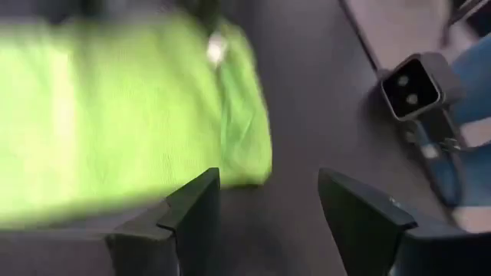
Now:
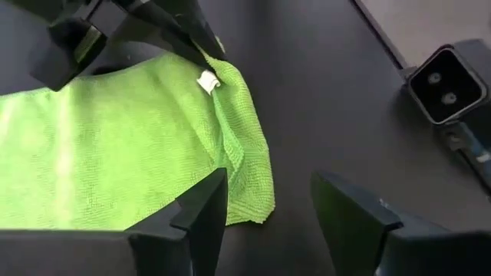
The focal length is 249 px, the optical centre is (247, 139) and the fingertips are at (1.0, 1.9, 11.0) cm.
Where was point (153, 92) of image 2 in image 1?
[157, 57]
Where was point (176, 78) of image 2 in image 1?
[183, 43]
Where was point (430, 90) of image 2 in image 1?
[397, 91]
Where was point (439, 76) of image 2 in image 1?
[407, 79]
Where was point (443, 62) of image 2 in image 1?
[411, 67]
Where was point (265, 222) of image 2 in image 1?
[260, 186]
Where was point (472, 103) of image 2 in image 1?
[428, 105]
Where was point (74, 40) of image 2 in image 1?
out of view
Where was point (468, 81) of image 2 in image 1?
[429, 86]
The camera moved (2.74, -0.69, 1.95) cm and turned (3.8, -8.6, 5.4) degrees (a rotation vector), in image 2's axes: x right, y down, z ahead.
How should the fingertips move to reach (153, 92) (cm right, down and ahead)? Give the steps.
Match in image 1: (157, 57)
Lens distortion: small
With the camera's turn undone = (157, 57) rotated by (-3.8, 8.6, -5.4) degrees = (193, 85)
Disparity in x = 193 - 153 = 40 px
Pixels from centre = 193 - 247 = -54 px
Depth = (focal length * move right - pixels from centre * move ahead) / disparity = (249 * 2.74 - (-54) * 1.95) / 40 = (682.26 - (-105.3)) / 40 = 787.56 / 40 = 19.7 cm
Right of the camera = (x - centre x) * depth / focal length = (153 - 247) * 19.7 / 249 = -7.4 cm
Down from the camera = (y - centre y) * depth / focal length = (92 - 139) * 19.7 / 249 = -3.7 cm
From the fingertips = (right, down, depth) - fingertips = (-7.4, -3.7, 19.7) - (1.0, 1.9, 11.0) = (-8.4, -5.6, 8.7) cm
Would closing now pinch that exact spot? no
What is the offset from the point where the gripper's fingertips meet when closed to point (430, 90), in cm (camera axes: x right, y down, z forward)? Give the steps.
Match in image 1: (397, 91)
Lens distortion: small
With the camera's turn undone = (397, 91) rotated by (-3.8, 8.6, -5.4) degrees = (446, 87)
Disparity in x = 446 - 430 = 16 px
Pixels from centre = 446 - 247 = 199 px
Depth = (focal length * move right - pixels from centre * move ahead) / disparity = (249 * 2.74 - 199 * 1.95) / 16 = (682.26 - 388.05) / 16 = 294.21 / 16 = 18.4 cm
Right of the camera: about 13.7 cm
Down from the camera: about -3.7 cm
From the fingertips = (right, down, depth) - fingertips = (13.7, -3.7, 18.4) - (1.0, 1.9, 11.0) = (12.7, -5.6, 7.4) cm
Would closing now pinch that exact spot? no
